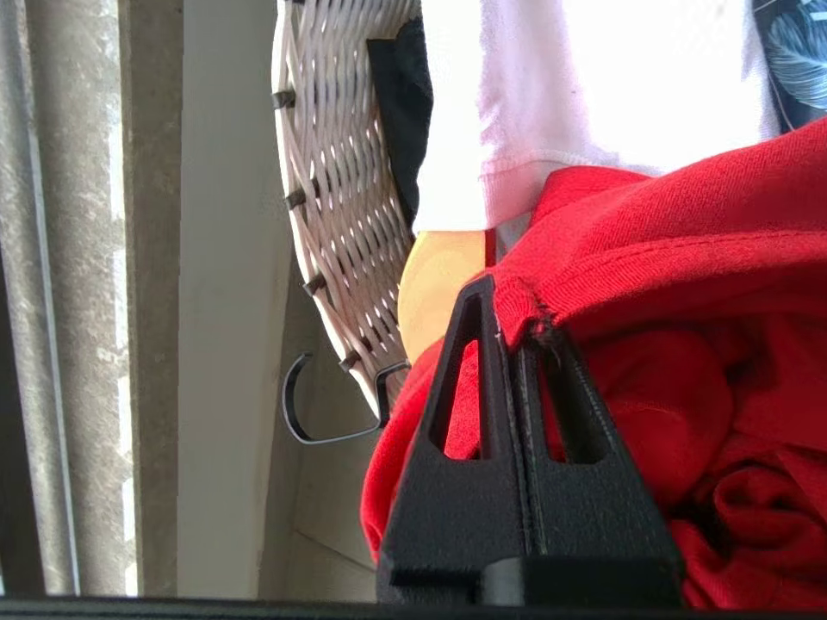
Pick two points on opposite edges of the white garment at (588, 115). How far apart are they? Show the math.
True size ≈ 11.3 cm
Endpoints: (432, 115), (775, 115)
Size in pixels = 775 - 432 = 343 px
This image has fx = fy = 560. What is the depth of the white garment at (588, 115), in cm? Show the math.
Distance from the camera = focal length * true size / size in pixels = 560 * 11.3 / 343 = 18.4 cm
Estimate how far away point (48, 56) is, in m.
0.343
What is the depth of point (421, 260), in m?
0.232
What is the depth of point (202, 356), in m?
0.476
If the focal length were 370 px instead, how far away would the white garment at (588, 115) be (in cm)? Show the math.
Distance from the camera = focal length * true size / size in pixels = 370 * 11.3 / 343 = 12.2 cm
